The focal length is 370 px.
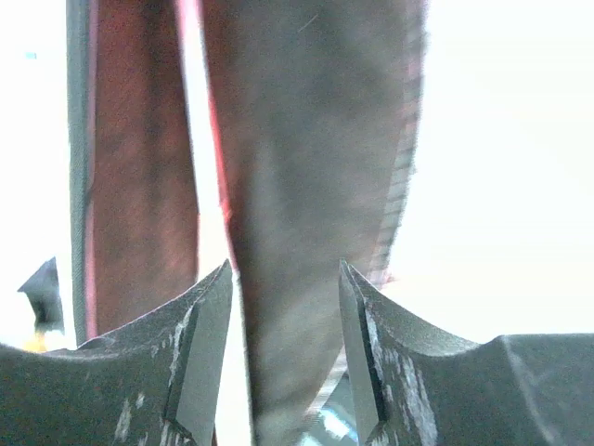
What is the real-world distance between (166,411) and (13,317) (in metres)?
0.409

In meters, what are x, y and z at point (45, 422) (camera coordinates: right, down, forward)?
(-0.032, 0.024, 0.045)

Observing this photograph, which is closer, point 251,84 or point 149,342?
point 149,342

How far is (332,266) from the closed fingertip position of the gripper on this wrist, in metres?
0.116

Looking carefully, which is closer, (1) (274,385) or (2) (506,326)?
(2) (506,326)

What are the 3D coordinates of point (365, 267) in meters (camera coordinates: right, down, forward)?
(0.045, 0.029, 0.251)

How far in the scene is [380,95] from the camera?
0.219 metres

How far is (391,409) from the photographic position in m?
0.064

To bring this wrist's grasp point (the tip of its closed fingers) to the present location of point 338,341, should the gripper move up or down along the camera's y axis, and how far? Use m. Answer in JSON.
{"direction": "down", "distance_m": 0.066}

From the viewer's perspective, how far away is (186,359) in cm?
8.6

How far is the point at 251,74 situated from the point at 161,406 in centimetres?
22.3

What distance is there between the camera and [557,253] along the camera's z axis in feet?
0.666

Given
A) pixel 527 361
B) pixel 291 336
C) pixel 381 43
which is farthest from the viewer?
pixel 291 336

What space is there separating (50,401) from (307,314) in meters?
0.235

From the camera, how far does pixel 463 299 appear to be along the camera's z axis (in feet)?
0.814

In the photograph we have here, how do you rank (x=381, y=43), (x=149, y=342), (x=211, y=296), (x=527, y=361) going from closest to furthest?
(x=527, y=361) → (x=149, y=342) → (x=211, y=296) → (x=381, y=43)

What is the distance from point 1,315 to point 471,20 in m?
0.480

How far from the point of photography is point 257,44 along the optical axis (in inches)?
9.39

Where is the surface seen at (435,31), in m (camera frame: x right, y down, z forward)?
(0.075, -0.106, 0.198)

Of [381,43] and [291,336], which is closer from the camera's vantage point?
[381,43]

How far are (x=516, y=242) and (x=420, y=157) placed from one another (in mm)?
75

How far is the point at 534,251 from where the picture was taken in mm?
210

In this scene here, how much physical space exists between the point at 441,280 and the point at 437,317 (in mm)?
32

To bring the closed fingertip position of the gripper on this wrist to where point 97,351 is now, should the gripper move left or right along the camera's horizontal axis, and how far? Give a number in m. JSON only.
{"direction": "left", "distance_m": 0.031}

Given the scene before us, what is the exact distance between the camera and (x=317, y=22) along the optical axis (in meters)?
0.218

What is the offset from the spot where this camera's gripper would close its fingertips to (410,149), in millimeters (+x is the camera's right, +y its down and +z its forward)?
(75, -66, 75)

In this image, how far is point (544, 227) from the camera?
20.2 cm
